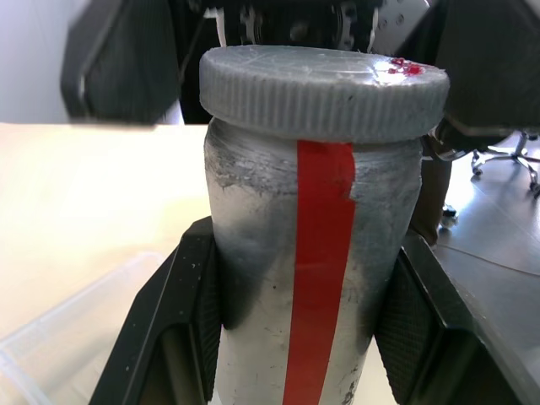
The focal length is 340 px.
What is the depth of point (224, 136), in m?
0.06
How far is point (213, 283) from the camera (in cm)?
7.2
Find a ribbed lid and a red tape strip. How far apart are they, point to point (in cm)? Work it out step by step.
Ribbed lid: pixel (288, 92), depth ≈ 5.2 cm
Red tape strip: pixel (325, 164), depth ≈ 5.6 cm
Offset across the image ≈ 1.3 cm
Depth offset = 5.6 - 5.2 = 0.4 cm
Distance = √(offset across the image² + depth offset²) = √(1.3² + 0.4²) = 1.4 cm
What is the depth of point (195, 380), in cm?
6.4
